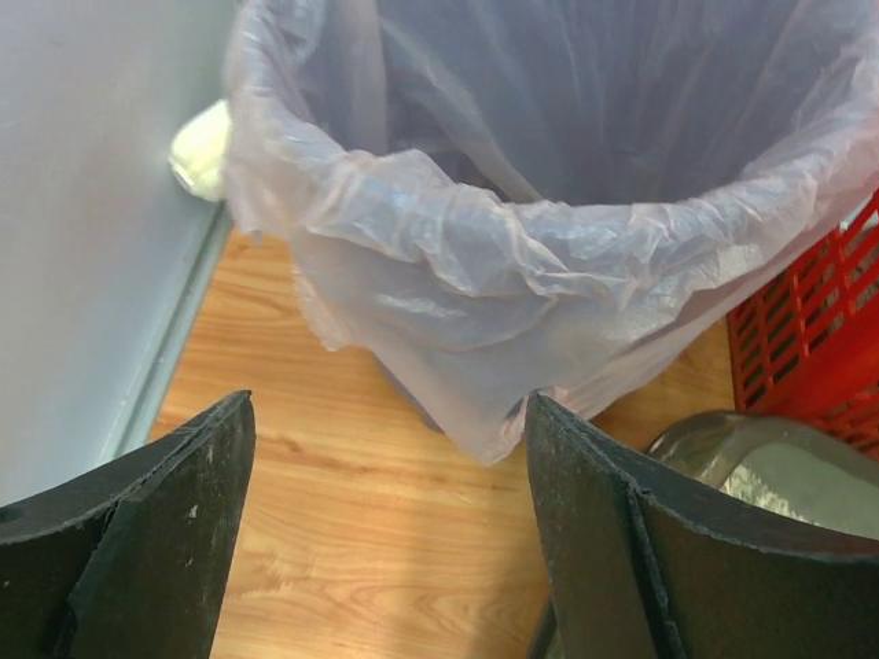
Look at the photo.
Question: Looking at the image, does the bag-lined bin seen at (570, 218) sit to the right of the end effector?
Answer: yes

Question: From this vantage point, how far off is the bag-lined bin seen at (570, 218) (centimeters)? Just the number.
Answer: 17.0

